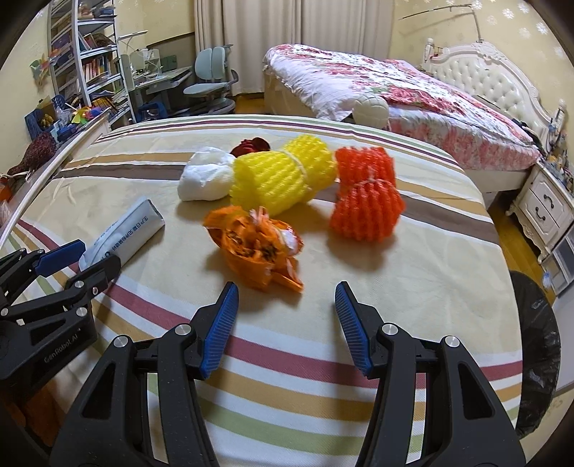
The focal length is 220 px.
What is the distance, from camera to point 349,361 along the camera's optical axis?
101 millimetres

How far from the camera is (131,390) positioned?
0.145 feet

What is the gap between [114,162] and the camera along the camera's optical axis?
255mm

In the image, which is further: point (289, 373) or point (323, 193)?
point (323, 193)

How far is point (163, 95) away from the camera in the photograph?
184.2cm

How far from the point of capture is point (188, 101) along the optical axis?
211.4cm

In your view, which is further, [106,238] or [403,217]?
[403,217]

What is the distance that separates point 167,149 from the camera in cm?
26.1

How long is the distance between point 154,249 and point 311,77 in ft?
2.64

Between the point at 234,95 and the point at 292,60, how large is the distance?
1660mm

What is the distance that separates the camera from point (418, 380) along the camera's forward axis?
88 mm

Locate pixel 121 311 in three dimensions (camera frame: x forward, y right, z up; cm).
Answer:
(11.3, -11.4, -5.5)

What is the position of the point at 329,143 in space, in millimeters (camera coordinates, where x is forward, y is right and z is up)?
(255, 52, 109)

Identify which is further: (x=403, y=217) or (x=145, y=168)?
(x=145, y=168)

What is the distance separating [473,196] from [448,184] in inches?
1.56

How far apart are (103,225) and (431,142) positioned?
2.688 ft

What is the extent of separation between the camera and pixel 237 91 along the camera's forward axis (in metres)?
2.29

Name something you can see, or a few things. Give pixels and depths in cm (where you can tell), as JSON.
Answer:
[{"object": "crumpled orange wrapper", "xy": [254, 248], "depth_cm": 11.5}, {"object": "dark red scrap", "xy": [251, 145], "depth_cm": 19.9}, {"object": "black bag", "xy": [538, 359]}, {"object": "desk chair", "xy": [211, 75], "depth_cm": 181.2}, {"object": "bed", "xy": [394, 89], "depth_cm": 52.9}]
